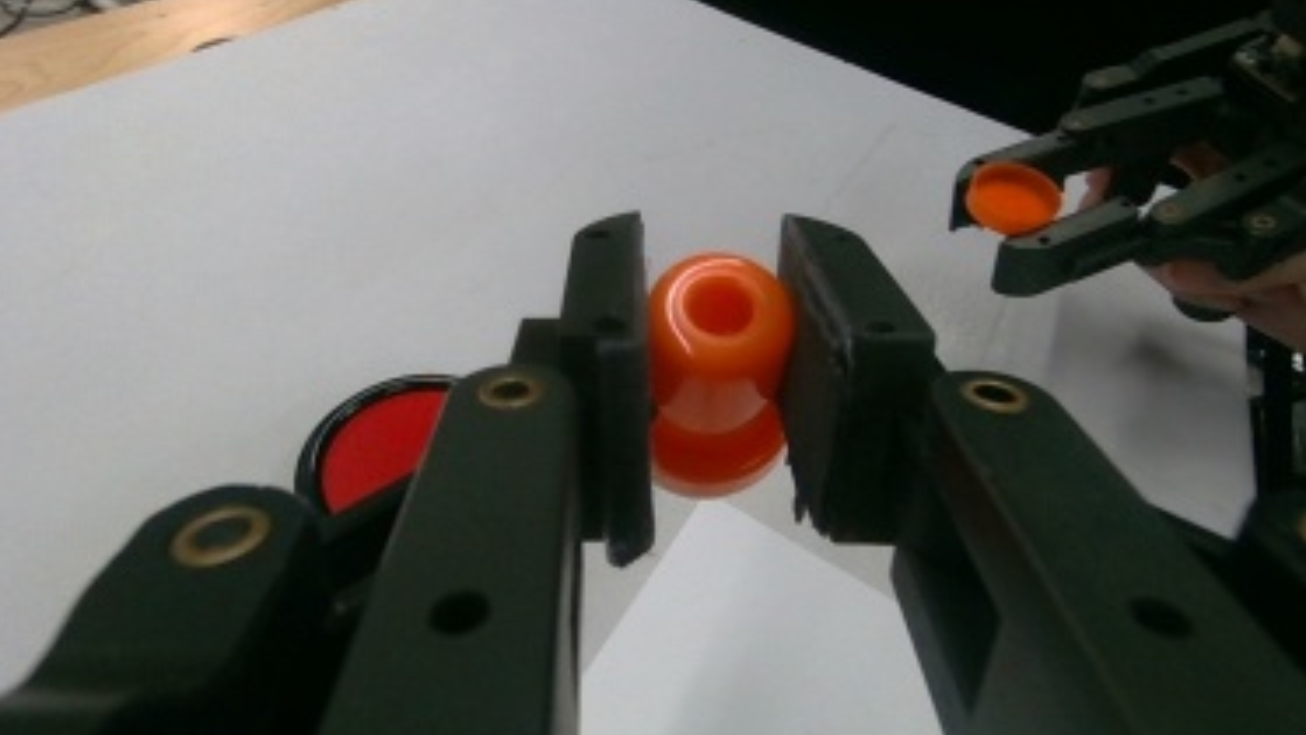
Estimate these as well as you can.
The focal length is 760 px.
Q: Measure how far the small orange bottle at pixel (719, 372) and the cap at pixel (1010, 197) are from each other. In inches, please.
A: Around 7.1 inches.
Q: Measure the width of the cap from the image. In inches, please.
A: Just about 1.0 inches.
